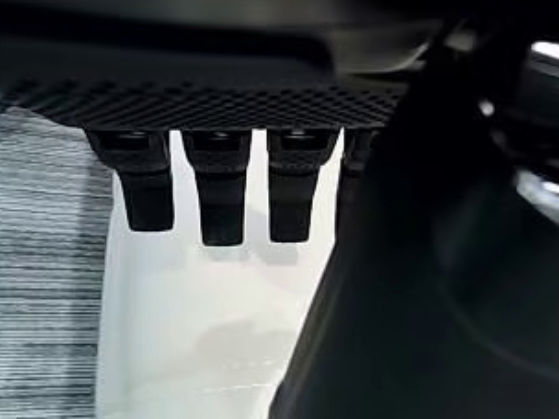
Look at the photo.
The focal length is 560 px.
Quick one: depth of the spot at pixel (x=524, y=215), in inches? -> 2.2
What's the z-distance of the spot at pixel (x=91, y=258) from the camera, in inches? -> 26.8
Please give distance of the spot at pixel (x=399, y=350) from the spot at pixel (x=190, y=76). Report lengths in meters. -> 0.045
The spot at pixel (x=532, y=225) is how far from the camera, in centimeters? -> 5.7
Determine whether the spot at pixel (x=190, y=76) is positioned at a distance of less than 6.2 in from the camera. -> yep
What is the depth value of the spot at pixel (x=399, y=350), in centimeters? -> 7.0
